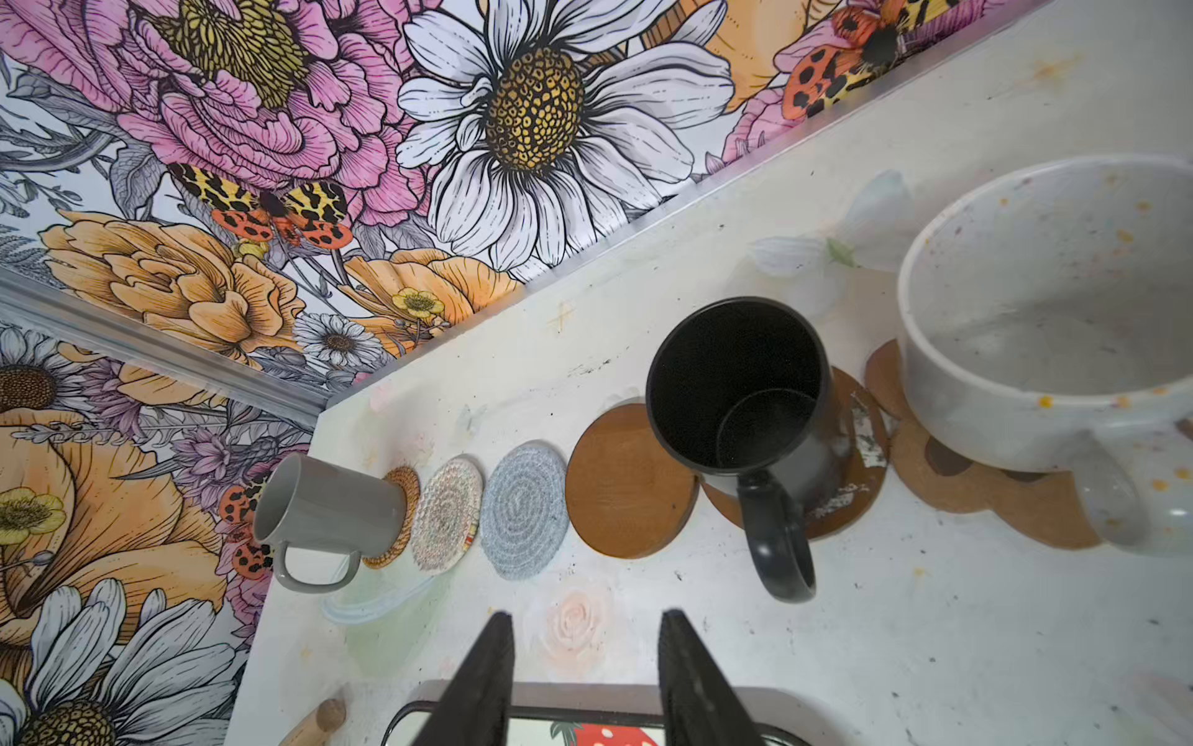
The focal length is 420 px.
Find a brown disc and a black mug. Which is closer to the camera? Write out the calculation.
Brown disc: pixel (631, 490), depth ≈ 30.5 cm
Black mug: pixel (743, 413), depth ≈ 26.9 cm
Comparison: 26.9 < 30.5
Closer: black mug
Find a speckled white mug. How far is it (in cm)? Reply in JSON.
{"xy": [1046, 278], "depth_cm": 18.3}
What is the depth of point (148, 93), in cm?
34.5
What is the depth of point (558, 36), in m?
0.32
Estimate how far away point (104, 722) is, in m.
0.48
